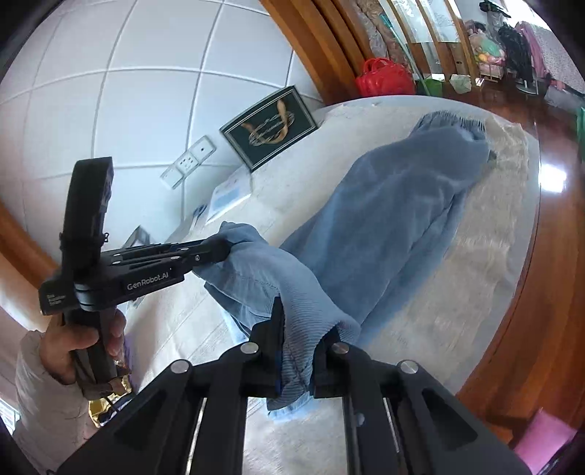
the spot at (x=244, y=358) vs the spot at (x=150, y=166) farther: spot at (x=150, y=166)
point-to-point distance the spot at (x=244, y=358)–the spot at (x=121, y=114) (mm): 920
range the spot at (x=150, y=166) to the spot at (x=271, y=159) (mm): 464
